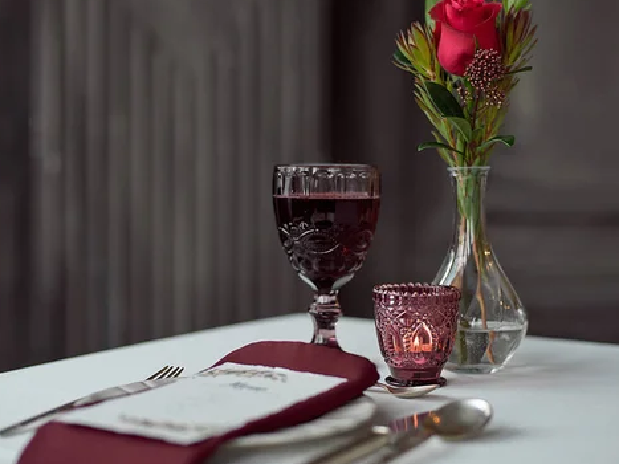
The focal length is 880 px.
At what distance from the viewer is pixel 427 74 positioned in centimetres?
102

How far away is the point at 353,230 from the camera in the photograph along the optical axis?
3.24ft

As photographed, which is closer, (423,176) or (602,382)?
(602,382)

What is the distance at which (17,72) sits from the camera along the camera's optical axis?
2.06 meters

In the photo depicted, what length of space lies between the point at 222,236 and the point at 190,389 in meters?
2.04

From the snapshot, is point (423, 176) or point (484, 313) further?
point (423, 176)

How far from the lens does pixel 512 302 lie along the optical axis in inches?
38.9

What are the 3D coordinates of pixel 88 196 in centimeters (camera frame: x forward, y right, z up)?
(225, -56, 9)

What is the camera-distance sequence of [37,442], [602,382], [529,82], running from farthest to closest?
[529,82] > [602,382] > [37,442]

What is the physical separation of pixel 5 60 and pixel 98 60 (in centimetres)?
28

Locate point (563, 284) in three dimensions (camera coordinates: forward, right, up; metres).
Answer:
(2.85, 0.82, -0.17)

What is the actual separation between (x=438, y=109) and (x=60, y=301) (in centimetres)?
146

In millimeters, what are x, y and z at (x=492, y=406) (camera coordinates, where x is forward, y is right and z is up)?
(817, 170, -162)

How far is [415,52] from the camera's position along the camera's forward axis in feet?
3.31

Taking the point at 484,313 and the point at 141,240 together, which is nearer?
the point at 484,313

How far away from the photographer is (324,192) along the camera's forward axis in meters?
0.97

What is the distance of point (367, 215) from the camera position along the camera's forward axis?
1.00 m

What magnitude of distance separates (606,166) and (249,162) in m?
1.12

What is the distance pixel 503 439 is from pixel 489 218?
7.49 ft

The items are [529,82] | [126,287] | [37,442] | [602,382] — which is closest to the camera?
[37,442]

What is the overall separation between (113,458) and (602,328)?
8.12 ft

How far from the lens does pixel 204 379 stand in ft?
2.47

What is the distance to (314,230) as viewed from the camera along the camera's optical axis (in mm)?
982
